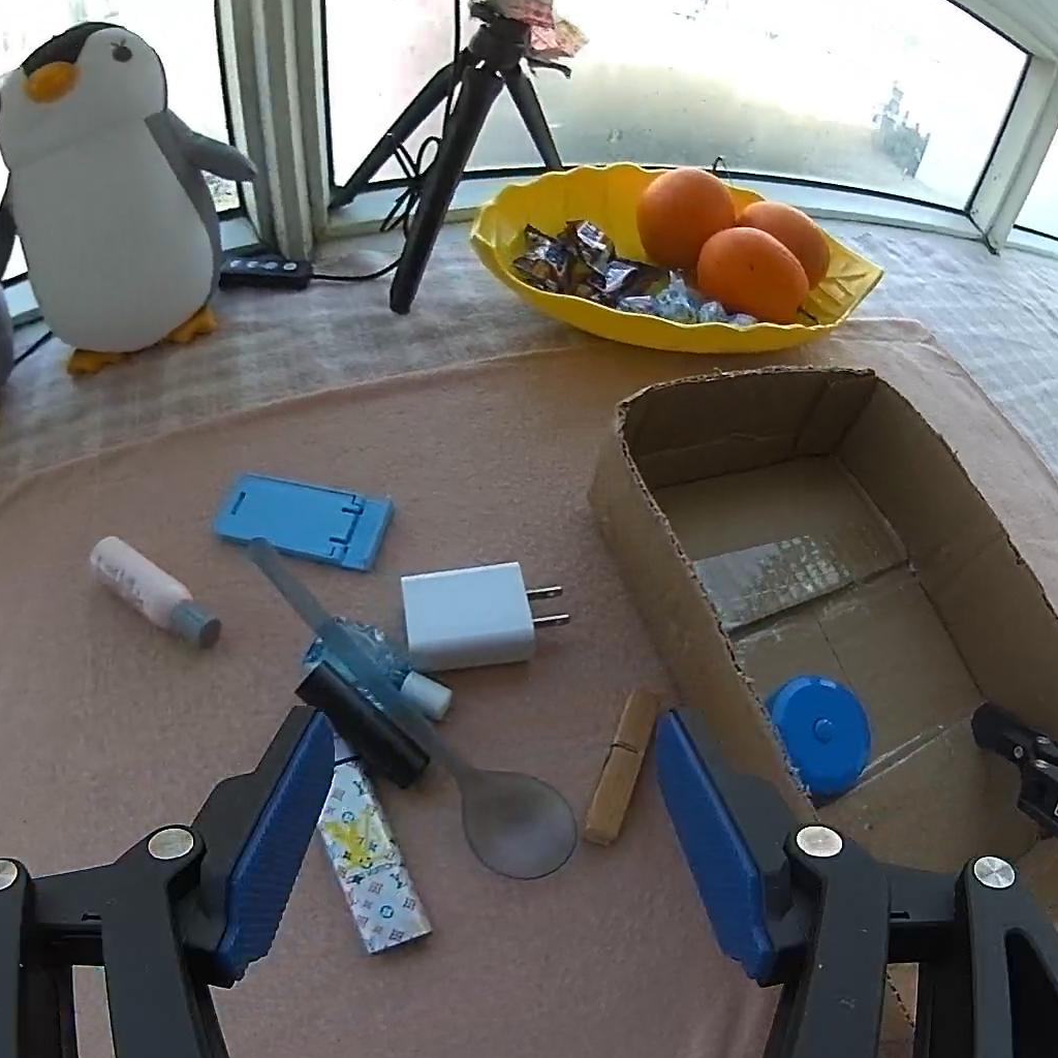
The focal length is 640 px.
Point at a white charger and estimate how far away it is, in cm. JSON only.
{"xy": [464, 617], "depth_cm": 22.8}
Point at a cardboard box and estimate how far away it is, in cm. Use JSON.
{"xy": [785, 520], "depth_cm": 28.5}
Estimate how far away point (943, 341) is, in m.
0.426
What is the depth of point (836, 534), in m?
0.282
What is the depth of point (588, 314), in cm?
30.5
